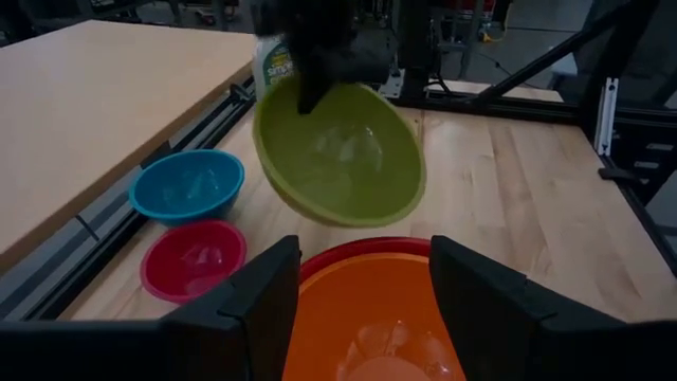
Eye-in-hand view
Is point (478, 137) or point (525, 53) the nearer one?
A: point (525, 53)
B: point (478, 137)
B

Can you tell how far point (200, 162) is from the camera?
A: 2.16 m
B: 0.52 m
C: 1.06 m
D: 4.37 m
B

How far is point (610, 91) from where the picture was taken?
A: 0.65 m
B: 1.00 m
A

Roughly how far is point (565, 177) from point (610, 91) in the actual scene?
A: 0.11 m
B: 0.22 m
B

Point (582, 313) — depth?
A: 0.06 m
B: 0.61 m
C: 0.28 m
D: 0.13 m
A

